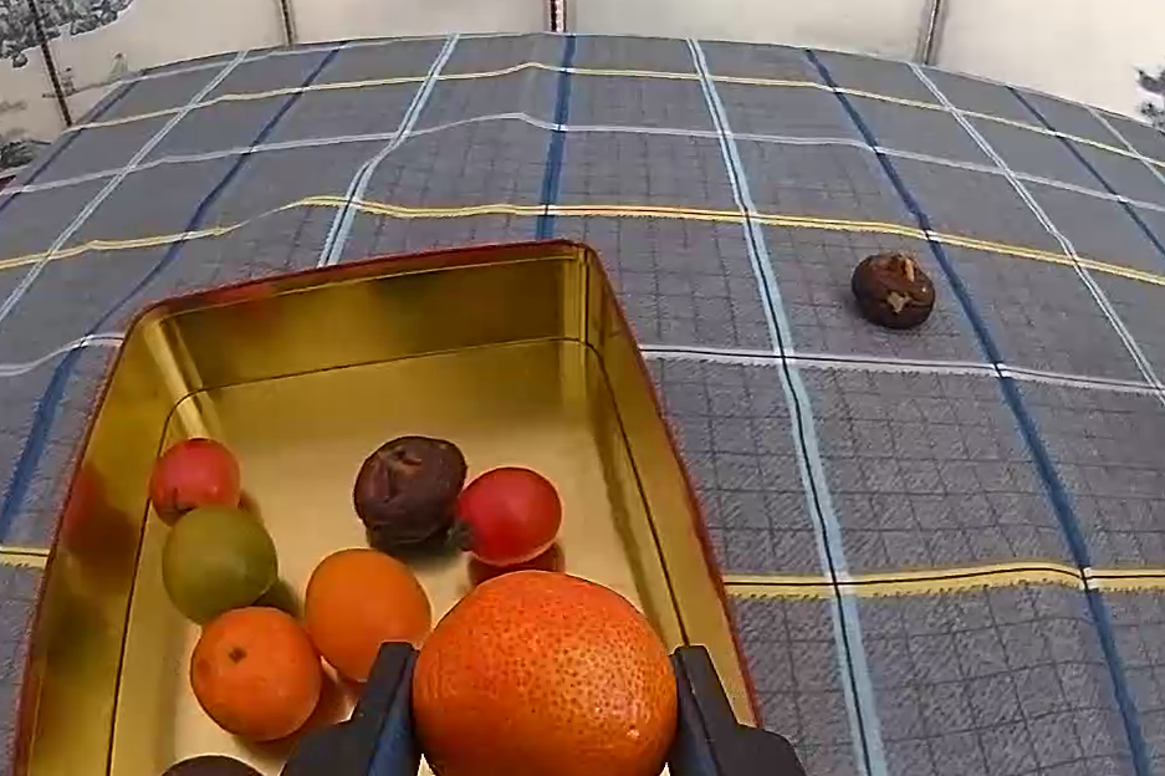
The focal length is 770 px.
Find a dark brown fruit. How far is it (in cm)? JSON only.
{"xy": [408, 484], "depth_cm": 23.0}
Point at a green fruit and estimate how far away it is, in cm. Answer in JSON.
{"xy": [221, 563], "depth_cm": 20.2}
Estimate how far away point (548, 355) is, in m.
0.29
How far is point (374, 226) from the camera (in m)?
0.36
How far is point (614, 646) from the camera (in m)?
0.10
